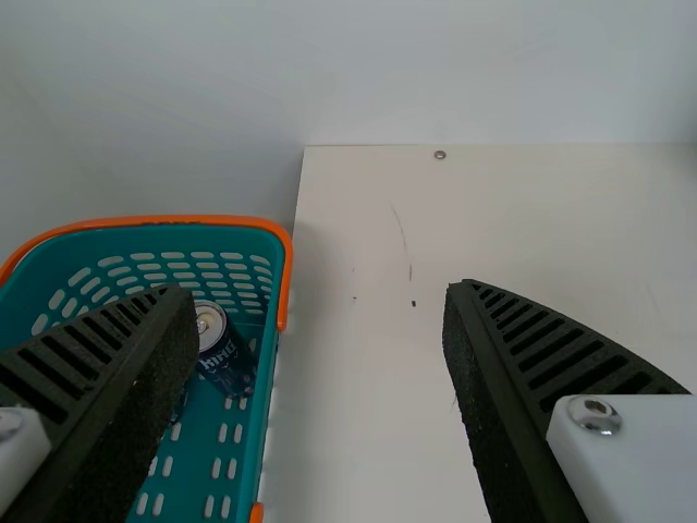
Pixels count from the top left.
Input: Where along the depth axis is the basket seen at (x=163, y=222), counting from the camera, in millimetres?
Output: about 438 mm
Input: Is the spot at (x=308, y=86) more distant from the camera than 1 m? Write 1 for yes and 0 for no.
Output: 0
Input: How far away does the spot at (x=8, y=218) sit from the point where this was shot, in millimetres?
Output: about 473 mm
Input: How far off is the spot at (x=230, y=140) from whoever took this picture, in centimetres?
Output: about 53.6 cm
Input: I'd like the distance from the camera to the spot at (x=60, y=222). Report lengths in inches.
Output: about 21.4 in
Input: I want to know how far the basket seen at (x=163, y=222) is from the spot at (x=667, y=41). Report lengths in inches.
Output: about 21.1 in
